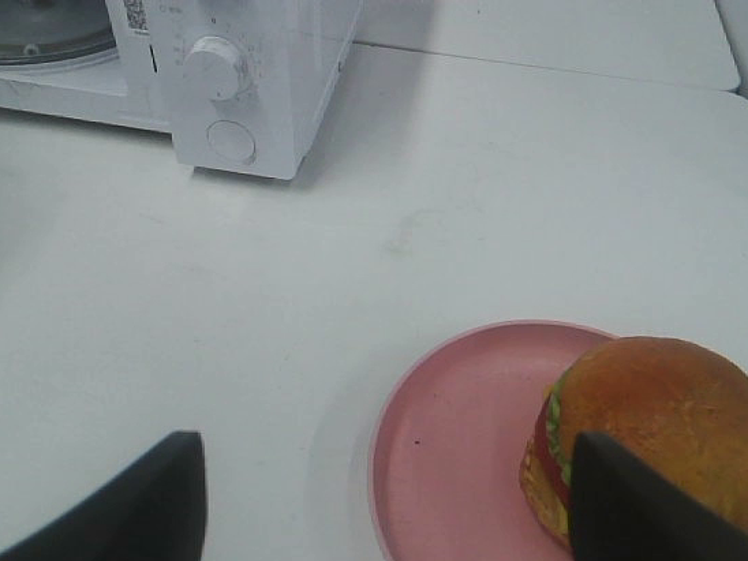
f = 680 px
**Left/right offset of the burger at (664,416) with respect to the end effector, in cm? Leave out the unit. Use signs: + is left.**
-12.5

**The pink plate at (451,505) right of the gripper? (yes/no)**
yes

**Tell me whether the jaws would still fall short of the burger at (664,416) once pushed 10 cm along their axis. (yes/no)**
yes

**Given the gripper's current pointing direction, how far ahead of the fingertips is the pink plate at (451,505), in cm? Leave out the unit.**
20.2

